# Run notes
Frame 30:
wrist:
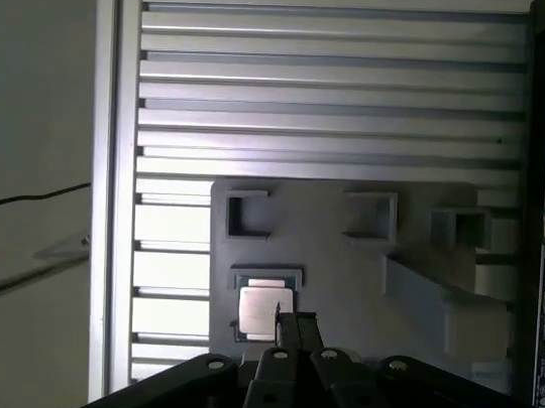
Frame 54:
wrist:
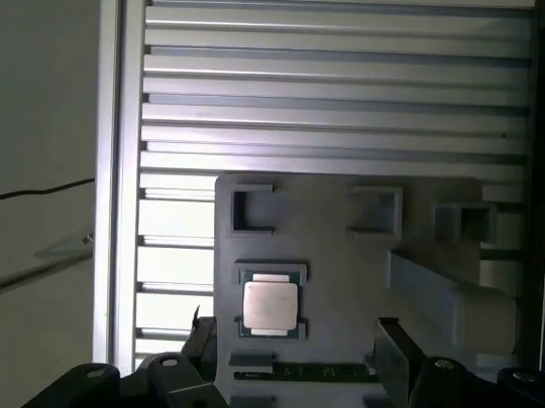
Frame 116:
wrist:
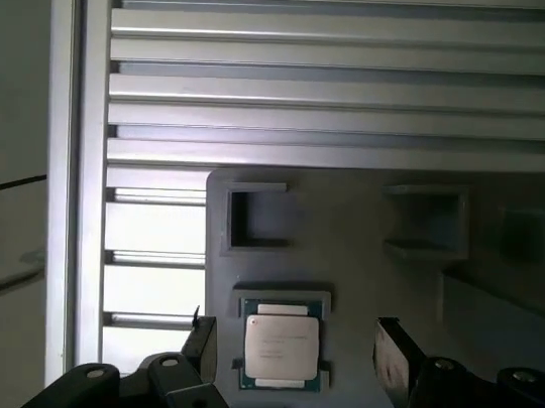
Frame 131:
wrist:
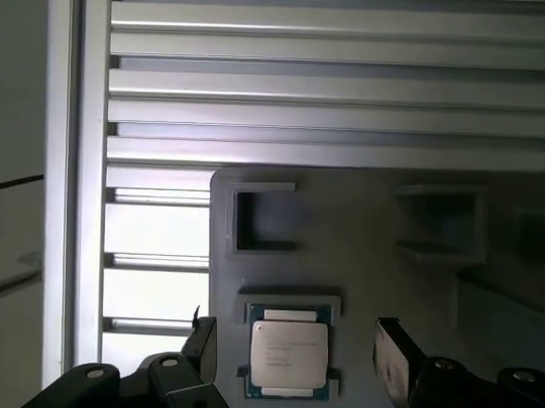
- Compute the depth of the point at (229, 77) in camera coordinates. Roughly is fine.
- 9 inches
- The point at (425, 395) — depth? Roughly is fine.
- 4 inches
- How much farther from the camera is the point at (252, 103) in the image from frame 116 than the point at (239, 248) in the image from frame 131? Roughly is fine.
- 2 inches
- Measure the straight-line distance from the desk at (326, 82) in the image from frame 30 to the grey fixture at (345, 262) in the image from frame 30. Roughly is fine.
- 6 inches
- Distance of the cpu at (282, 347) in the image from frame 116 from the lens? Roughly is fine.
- 9 inches
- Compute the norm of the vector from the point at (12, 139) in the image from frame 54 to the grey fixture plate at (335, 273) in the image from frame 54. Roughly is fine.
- 48 inches
